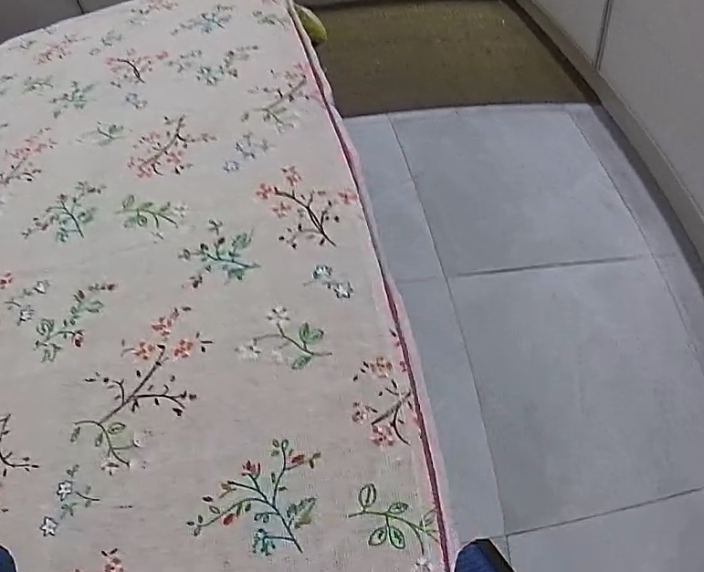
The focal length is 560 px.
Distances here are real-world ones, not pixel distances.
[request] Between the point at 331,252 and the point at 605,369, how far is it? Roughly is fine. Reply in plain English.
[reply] The point at 605,369 and the point at 331,252 are 43 cm apart.
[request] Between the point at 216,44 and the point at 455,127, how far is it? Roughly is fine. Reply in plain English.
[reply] The point at 455,127 and the point at 216,44 are 48 cm apart.
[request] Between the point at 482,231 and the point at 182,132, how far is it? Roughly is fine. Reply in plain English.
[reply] The point at 182,132 and the point at 482,231 are 44 cm apart.
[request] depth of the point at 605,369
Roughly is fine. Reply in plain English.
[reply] The distance from the camera to the point at 605,369 is 57 cm.
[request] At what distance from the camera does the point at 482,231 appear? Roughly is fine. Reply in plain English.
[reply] The image puts the point at 482,231 at a depth of 68 cm.
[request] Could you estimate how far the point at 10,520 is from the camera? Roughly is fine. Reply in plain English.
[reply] The distance from the camera to the point at 10,520 comes out to 20 cm.
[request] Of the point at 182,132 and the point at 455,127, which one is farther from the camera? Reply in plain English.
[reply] Of the point at 455,127 and the point at 182,132, the one sitting further away is the point at 455,127.
